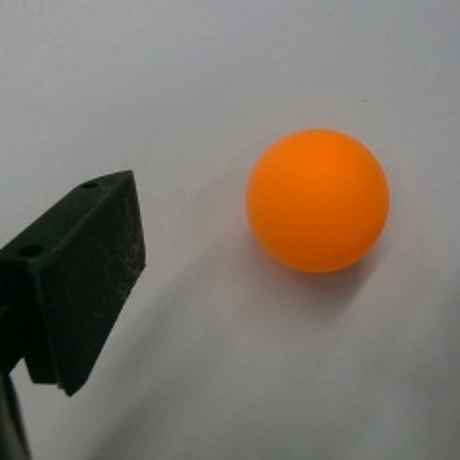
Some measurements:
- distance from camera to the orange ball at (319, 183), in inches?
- around 4.0 in
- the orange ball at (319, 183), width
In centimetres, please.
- around 3.7 cm
